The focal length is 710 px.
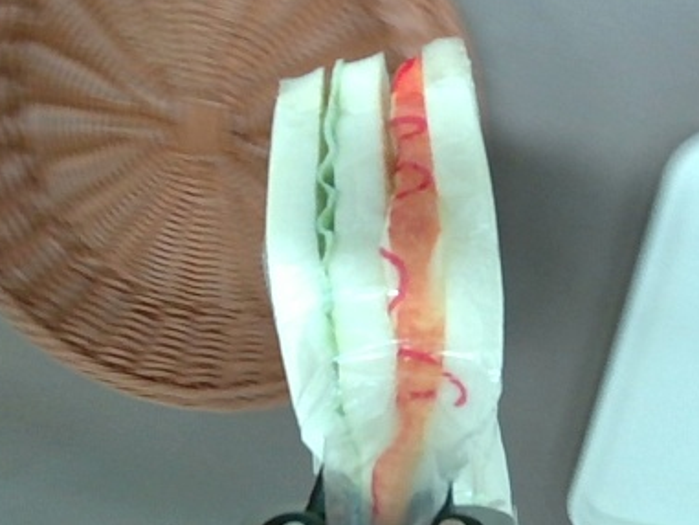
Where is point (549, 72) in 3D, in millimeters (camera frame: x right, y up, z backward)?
(103, 98, -353)

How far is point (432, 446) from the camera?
132 millimetres

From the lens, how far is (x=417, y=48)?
0.330m

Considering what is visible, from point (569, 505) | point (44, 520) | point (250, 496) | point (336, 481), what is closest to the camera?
point (336, 481)

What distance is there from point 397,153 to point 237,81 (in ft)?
0.783

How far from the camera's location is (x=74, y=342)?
1.349 ft

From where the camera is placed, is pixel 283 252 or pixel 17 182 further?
pixel 17 182

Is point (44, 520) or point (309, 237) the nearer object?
point (309, 237)

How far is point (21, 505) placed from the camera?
20.53 inches

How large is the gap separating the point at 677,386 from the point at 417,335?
0.310m

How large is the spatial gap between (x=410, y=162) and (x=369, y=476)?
2.61 inches

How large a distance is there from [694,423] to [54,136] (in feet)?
1.303

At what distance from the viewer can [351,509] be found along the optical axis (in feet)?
0.425

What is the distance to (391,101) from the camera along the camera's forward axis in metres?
0.170

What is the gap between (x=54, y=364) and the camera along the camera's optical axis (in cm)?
47.8

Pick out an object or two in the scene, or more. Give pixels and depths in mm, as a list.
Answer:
- basket (110,160): 409 mm
- sandwich (389,290): 144 mm

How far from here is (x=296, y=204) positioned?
15.9 cm

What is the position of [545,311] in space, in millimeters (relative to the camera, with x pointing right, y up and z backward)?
(112, -28, -395)
